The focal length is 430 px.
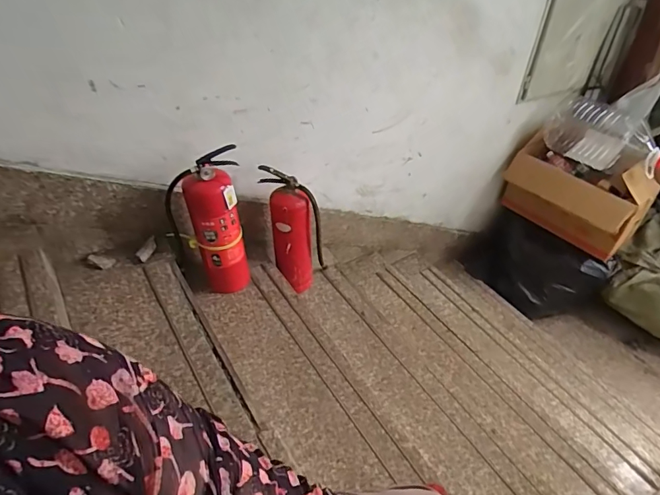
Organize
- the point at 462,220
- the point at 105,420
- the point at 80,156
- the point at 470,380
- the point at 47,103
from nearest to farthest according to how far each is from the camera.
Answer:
1. the point at 105,420
2. the point at 47,103
3. the point at 80,156
4. the point at 470,380
5. the point at 462,220

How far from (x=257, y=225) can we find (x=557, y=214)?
139.0 cm

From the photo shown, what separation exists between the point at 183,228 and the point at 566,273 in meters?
1.72

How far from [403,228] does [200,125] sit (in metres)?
1.11

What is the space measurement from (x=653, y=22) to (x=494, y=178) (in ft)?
3.18

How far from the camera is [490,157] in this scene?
205.8cm

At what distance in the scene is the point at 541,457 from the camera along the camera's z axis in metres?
1.29

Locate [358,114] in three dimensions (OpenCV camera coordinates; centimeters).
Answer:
(10.4, -47.0, 152.6)

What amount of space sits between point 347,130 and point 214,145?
50.8 centimetres

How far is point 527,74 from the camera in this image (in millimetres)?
1870

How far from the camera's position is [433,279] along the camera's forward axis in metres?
2.03

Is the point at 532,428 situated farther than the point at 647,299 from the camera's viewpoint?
No

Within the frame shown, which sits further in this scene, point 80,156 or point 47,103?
point 80,156

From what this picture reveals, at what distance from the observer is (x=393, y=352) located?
138.2 centimetres

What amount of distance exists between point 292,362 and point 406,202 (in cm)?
99.8

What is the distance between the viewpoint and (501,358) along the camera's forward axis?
1.72 metres

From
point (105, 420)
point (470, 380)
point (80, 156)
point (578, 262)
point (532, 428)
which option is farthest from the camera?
point (578, 262)

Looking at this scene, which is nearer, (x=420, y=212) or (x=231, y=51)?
(x=231, y=51)

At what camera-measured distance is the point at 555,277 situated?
2.02m

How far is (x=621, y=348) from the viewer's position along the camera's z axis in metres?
2.11

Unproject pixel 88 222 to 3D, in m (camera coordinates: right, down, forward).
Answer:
(-0.621, -0.065, 1.160)

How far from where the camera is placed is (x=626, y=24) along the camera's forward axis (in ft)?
6.46

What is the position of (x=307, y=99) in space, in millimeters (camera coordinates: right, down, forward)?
(-67, -461, 1360)
